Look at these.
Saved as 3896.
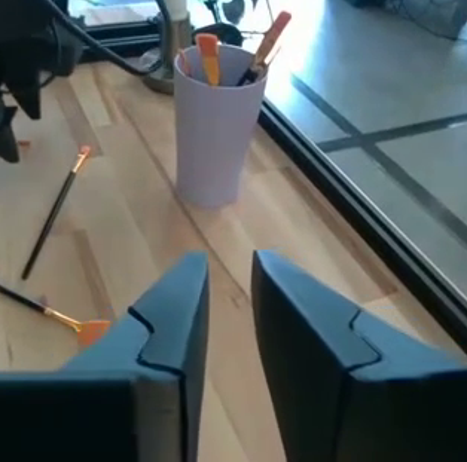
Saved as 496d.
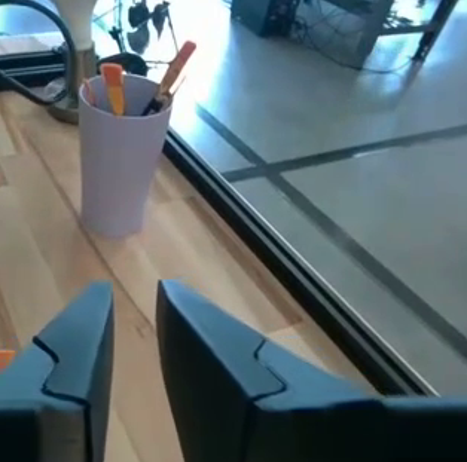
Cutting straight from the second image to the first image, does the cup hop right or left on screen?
Right.

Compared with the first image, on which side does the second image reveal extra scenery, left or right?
Right.

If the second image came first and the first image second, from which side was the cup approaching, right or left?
Left.

